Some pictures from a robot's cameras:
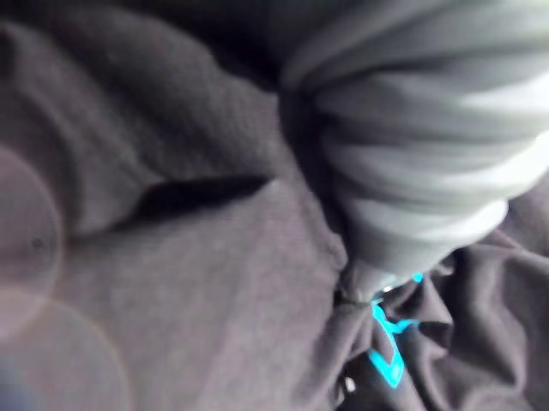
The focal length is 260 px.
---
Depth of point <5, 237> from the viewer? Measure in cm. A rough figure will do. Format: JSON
{"estimate_cm": 9}

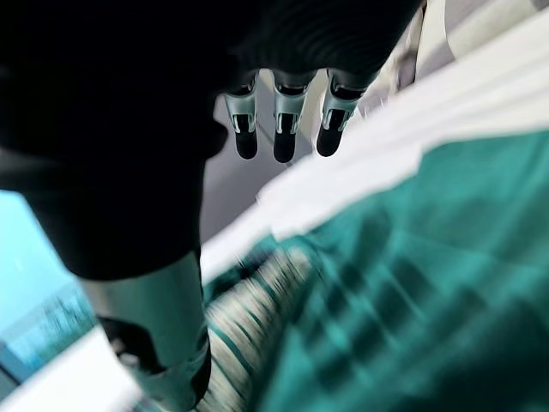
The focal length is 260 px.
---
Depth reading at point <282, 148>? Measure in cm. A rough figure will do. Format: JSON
{"estimate_cm": 17}

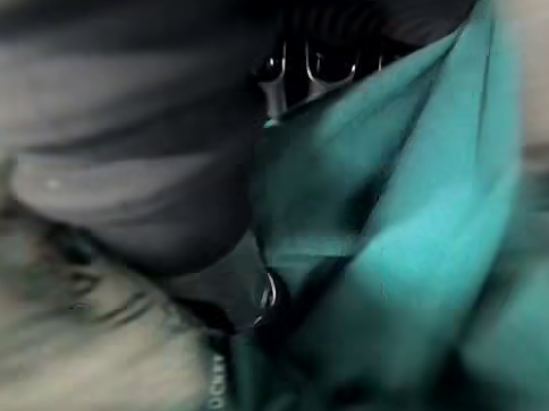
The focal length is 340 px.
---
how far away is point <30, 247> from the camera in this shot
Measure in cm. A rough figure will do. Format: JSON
{"estimate_cm": 6}

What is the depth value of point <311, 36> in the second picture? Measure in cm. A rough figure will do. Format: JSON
{"estimate_cm": 6}

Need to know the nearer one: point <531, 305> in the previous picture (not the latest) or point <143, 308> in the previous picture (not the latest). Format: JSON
{"estimate": "point <143, 308> in the previous picture (not the latest)"}

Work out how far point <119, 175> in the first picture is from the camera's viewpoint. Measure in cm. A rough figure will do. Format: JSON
{"estimate_cm": 10}

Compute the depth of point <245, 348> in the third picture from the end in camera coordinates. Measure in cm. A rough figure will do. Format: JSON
{"estimate_cm": 10}

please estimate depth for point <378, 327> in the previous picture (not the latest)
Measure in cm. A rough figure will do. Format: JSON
{"estimate_cm": 15}

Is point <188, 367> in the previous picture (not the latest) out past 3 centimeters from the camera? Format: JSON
{"estimate": true}

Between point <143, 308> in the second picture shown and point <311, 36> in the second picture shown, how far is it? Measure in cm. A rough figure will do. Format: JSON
{"estimate_cm": 8}

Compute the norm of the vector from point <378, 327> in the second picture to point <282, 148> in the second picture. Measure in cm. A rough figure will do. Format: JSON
{"estimate_cm": 13}

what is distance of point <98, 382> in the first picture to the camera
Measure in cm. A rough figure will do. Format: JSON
{"estimate_cm": 10}

